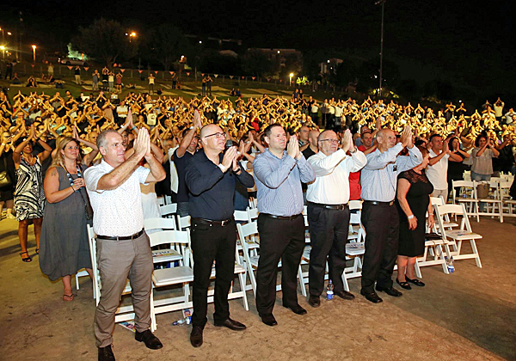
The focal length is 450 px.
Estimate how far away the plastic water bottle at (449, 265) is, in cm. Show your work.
Edges: (450, 256), (451, 273)
Physical size: about 23.6 cm
Apparent size = sqrt((451 - 450)^2 + (273 - 256)^2) = 17 px
Depth = focal length * physical size / apparent size = 450 * 23.6 / 17 = 624.7 cm
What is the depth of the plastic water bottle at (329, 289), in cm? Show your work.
Edges: (329, 279), (329, 300)
Physical size: about 24.6 cm
Apparent size = 300 - 279 = 21 px
Depth = focal length * physical size / apparent size = 450 * 24.6 / 21 = 527.1 cm
